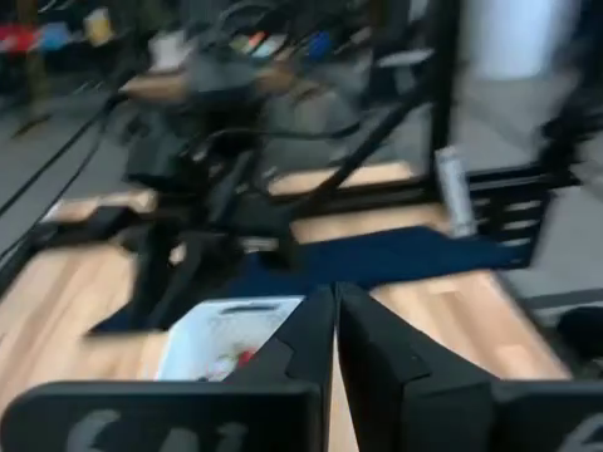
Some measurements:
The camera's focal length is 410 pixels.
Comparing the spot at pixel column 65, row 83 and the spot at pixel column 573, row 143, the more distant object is the spot at pixel column 65, row 83.
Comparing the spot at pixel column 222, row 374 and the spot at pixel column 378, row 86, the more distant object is the spot at pixel column 378, row 86.
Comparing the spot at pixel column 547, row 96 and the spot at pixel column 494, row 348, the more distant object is the spot at pixel column 547, row 96.
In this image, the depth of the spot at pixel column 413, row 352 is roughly 67 mm.
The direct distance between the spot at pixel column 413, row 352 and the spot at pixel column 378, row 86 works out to 2310 mm.
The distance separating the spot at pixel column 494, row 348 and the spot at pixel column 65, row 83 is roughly 4712 mm.
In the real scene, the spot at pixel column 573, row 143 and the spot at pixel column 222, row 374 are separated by 702 mm, point to point.
